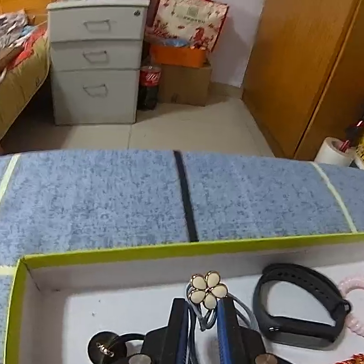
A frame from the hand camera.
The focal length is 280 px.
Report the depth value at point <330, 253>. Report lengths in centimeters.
~17.9 cm
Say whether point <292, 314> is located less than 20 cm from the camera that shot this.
Yes
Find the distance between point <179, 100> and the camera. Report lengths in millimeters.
~1493 mm
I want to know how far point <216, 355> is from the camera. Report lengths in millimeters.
~131 mm
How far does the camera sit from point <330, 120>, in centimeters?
~93.6 cm
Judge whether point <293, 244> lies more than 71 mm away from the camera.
Yes
